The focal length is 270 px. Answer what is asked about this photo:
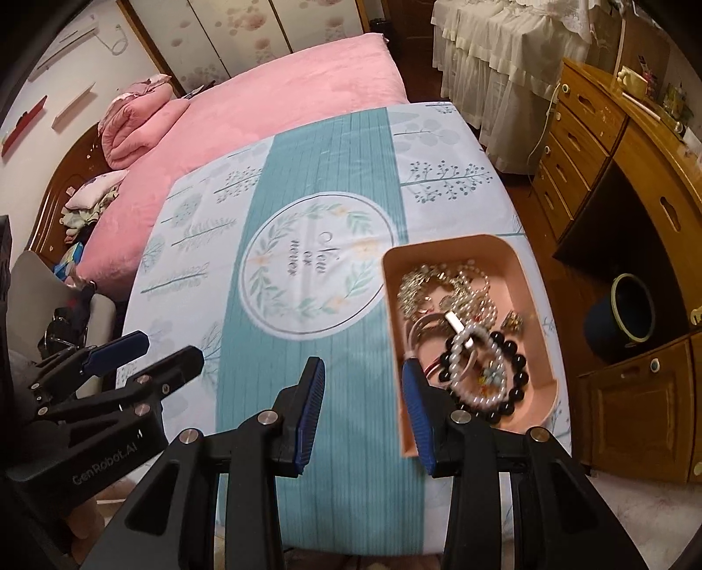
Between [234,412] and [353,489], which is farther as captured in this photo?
[234,412]

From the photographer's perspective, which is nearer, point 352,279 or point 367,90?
point 352,279

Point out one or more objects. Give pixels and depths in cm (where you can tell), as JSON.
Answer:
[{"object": "black bead bracelet", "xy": [521, 378]}, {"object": "pink tray", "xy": [528, 322], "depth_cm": 21.2}]

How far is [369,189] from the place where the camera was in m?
0.342

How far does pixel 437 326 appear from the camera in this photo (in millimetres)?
249

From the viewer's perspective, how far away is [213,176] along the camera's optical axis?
0.459 m

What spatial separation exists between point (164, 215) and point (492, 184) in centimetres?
63.3

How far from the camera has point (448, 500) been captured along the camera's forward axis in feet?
0.618

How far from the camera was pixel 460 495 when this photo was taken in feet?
0.160

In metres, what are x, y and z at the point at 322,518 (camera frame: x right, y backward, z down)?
(-0.039, -0.201, 0.214)

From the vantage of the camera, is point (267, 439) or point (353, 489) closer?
point (267, 439)

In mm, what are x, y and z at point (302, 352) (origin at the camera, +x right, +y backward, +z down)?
(-62, -274, 53)

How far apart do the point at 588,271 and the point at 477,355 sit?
111.5cm

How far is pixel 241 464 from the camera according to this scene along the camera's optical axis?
0.056m

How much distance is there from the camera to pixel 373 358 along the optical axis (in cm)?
25.7

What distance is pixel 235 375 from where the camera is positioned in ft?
0.915

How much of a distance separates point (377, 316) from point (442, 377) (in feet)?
0.299

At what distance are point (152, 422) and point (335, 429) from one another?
0.190 metres
